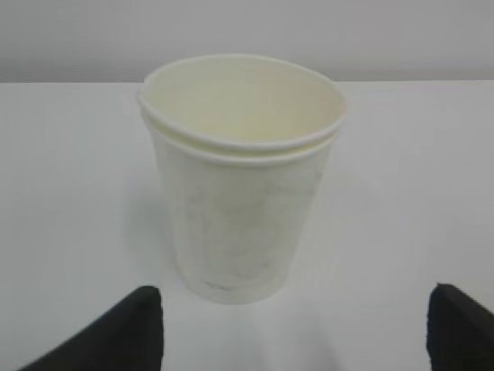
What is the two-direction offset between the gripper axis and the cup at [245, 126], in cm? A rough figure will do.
2cm to the left and 3cm up
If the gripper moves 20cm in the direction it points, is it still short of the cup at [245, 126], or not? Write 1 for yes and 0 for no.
0
